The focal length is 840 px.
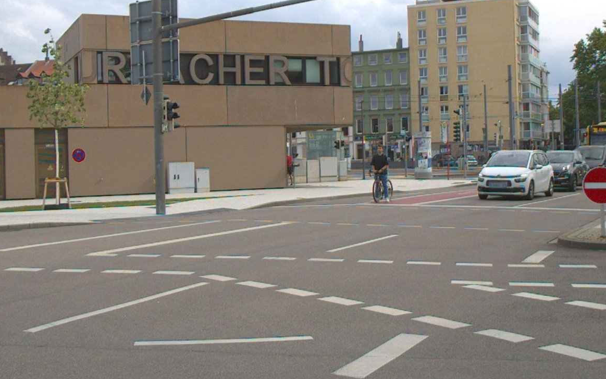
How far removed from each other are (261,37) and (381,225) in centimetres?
2295

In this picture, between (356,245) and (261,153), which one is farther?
(261,153)

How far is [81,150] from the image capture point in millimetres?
36011

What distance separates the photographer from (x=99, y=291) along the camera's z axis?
9444 millimetres

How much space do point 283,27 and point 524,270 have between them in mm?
29999

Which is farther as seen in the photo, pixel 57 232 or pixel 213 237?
pixel 57 232

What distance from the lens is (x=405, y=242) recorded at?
47.7 ft

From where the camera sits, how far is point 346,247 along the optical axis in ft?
45.2

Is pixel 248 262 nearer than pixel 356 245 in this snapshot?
Yes

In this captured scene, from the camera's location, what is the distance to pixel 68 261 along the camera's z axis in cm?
1222

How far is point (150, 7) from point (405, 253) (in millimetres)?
14792

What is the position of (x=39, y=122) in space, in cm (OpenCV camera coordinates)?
(-1107, -270, 3536)

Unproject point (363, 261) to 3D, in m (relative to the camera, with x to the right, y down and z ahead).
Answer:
(0.87, 0.98, 12.04)

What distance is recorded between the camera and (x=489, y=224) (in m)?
17.9

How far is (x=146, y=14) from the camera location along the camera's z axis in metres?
25.0

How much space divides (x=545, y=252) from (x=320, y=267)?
3917 millimetres

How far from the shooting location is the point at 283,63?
39911 mm

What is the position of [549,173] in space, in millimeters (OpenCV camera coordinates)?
(8942, -544, 30479)

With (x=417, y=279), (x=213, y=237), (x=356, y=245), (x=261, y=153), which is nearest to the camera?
(x=417, y=279)

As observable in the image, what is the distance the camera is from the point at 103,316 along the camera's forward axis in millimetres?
8051

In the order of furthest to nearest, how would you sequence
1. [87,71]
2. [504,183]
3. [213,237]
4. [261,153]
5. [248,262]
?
[261,153] > [87,71] > [504,183] > [213,237] > [248,262]

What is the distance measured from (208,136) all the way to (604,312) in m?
31.2

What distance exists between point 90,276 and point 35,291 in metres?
1.21
